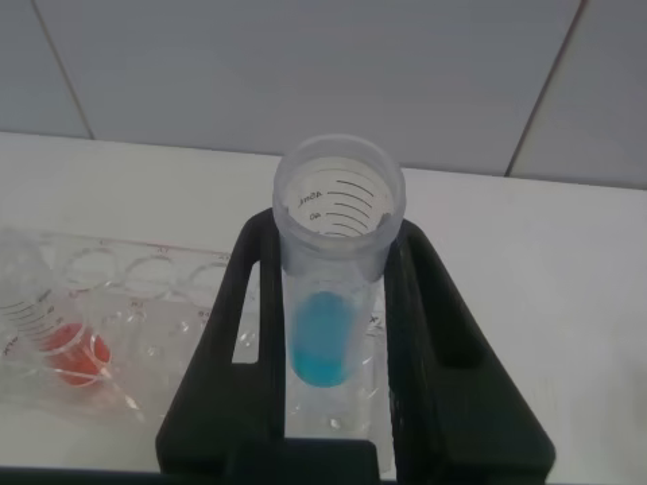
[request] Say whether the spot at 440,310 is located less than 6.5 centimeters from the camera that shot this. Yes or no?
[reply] No.
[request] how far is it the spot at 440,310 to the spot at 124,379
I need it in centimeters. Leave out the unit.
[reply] 20.9
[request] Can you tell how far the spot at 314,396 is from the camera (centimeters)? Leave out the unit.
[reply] 25.5
